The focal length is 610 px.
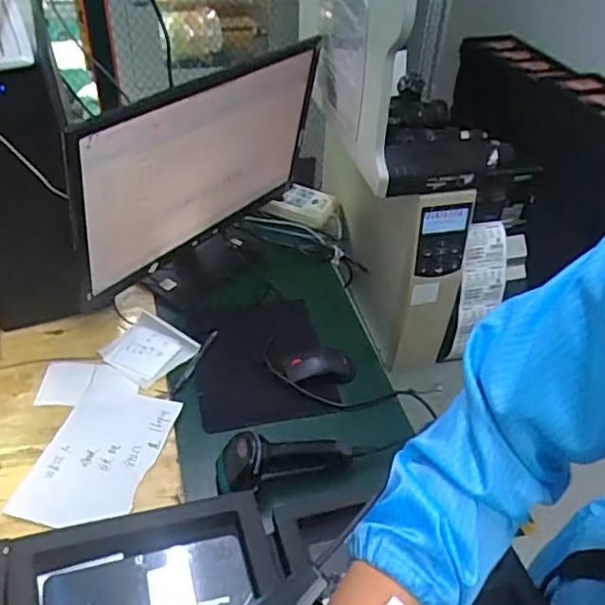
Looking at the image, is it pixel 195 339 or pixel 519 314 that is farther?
pixel 195 339

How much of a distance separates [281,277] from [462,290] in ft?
1.046

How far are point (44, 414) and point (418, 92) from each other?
0.791 m

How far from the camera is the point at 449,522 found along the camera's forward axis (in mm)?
415

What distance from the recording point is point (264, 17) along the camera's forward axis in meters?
1.738

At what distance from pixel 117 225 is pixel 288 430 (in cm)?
38.1

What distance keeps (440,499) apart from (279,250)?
779 mm

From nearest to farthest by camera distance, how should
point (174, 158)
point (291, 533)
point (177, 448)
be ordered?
point (291, 533), point (177, 448), point (174, 158)

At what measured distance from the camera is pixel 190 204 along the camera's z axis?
0.984 metres

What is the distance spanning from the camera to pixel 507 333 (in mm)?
422

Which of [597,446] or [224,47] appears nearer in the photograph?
[597,446]

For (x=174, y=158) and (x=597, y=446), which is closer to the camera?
(x=597, y=446)

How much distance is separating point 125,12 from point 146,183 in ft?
2.416

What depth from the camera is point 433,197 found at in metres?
0.893

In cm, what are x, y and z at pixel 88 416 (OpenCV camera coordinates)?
(-29.6, 15.8, 83.6)

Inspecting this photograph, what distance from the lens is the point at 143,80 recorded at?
150.1 cm

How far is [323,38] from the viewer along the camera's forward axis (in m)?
1.038

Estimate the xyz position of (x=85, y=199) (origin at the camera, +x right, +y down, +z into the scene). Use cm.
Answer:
(-28.4, -13.5, 79.3)

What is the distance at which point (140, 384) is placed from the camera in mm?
885

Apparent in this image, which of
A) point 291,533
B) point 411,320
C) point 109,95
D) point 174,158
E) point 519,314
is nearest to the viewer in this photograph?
point 519,314

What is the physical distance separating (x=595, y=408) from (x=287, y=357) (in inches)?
23.33

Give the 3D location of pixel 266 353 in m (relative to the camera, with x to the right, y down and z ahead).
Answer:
(-0.054, 0.077, 0.916)

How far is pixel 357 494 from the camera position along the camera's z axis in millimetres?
796
